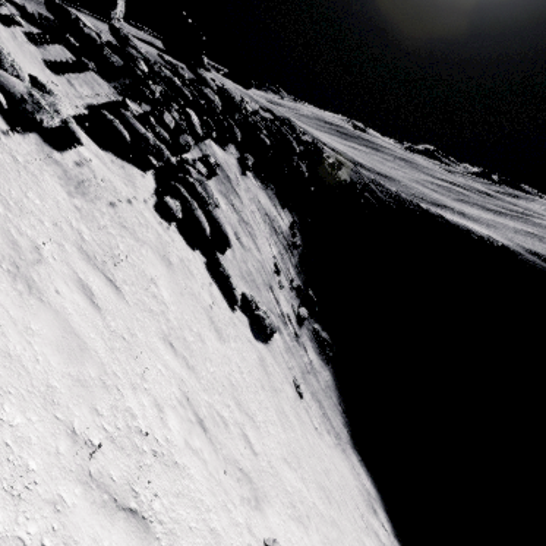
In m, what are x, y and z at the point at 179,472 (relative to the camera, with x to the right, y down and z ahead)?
(-1.36, 2.90, 7.15)

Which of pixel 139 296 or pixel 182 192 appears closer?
pixel 139 296

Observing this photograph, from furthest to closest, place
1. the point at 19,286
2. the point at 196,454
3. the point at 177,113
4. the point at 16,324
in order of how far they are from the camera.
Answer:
the point at 177,113, the point at 196,454, the point at 19,286, the point at 16,324

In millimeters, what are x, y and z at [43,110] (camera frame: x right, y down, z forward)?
(-4526, -3236, 9298)

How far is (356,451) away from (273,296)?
7.51 m

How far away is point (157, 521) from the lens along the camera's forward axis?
6024 mm

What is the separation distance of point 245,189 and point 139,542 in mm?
18271

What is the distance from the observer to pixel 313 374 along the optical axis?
65.4 ft

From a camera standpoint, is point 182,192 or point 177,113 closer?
point 182,192

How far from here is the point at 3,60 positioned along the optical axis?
901cm

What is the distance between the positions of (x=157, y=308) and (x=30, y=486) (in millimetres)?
5454

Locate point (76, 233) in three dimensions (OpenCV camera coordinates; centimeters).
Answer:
(-349, -73, 852)

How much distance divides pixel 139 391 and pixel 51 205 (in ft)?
11.7

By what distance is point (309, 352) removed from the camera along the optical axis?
816 inches

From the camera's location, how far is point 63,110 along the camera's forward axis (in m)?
10.1

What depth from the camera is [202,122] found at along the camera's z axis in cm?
2114

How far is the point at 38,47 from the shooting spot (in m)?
13.3

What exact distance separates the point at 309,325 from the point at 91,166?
14.1 m

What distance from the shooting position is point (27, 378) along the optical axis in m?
5.29

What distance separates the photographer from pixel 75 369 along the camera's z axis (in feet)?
20.4

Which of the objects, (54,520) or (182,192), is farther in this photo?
(182,192)

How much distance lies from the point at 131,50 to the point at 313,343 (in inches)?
580

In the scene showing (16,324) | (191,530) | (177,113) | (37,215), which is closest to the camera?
(16,324)
